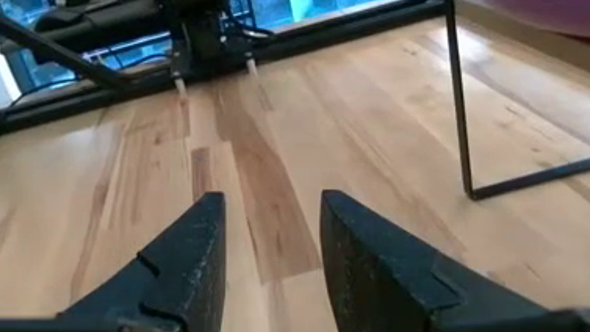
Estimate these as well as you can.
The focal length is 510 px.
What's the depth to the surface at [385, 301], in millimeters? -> 76
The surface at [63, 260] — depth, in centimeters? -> 40.8
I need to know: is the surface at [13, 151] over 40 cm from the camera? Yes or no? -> yes
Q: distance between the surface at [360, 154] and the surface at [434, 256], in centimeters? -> 39.3
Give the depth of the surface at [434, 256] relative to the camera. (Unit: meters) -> 0.080
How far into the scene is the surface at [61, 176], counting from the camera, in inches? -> 21.5
